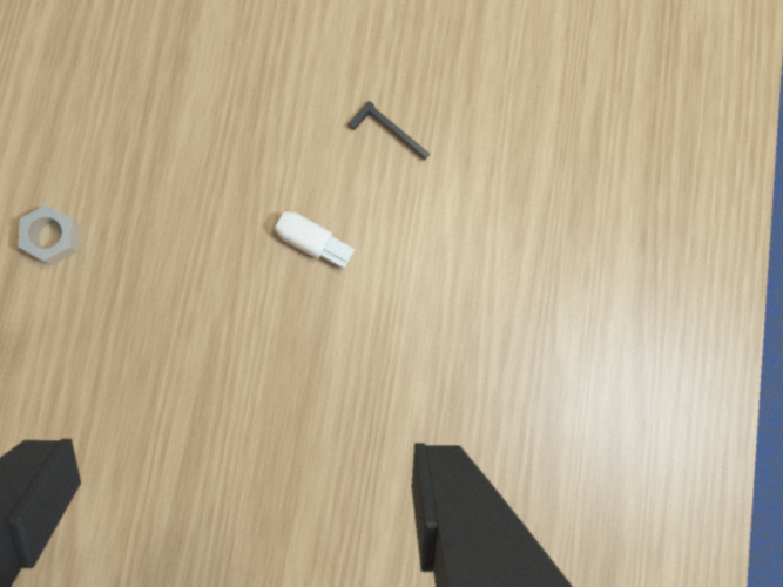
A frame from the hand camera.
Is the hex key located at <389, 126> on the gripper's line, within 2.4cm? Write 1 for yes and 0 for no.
0

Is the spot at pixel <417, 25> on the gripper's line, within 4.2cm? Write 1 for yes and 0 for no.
0

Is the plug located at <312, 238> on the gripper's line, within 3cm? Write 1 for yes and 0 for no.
0

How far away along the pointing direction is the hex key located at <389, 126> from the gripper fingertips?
26.5cm ahead.

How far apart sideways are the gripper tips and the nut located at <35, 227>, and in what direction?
14.8cm left to line up with the nut located at <35, 227>.

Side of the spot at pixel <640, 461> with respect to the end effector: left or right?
Going by the photo, right.

